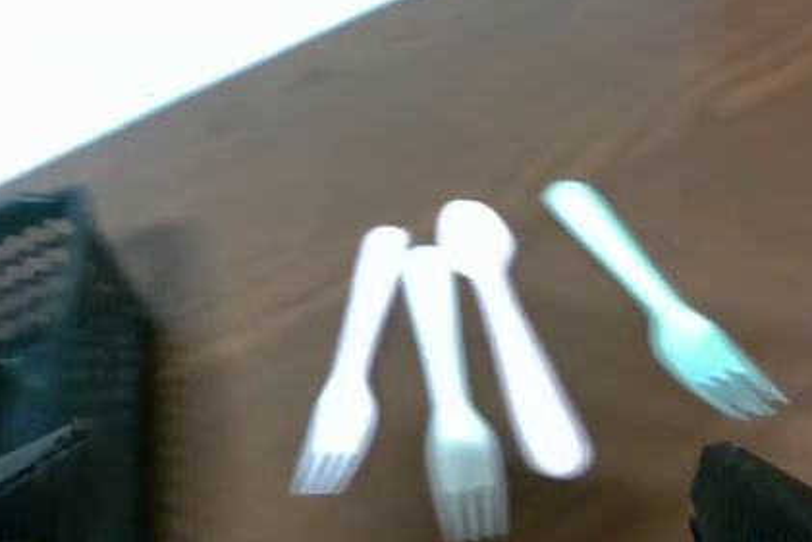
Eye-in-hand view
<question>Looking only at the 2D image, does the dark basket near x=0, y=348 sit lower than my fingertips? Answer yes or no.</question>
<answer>No.</answer>
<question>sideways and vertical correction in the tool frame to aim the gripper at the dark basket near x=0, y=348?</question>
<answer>Left by 23.7 cm, then down by 13.3 cm.</answer>
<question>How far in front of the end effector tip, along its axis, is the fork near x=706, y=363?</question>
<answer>13.7 cm.</answer>
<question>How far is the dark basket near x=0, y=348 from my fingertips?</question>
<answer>36.2 cm.</answer>
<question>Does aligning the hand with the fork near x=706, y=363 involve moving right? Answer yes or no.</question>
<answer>Yes.</answer>
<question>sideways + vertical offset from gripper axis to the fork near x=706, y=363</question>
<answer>Right by 12.3 cm, then down by 7.1 cm.</answer>
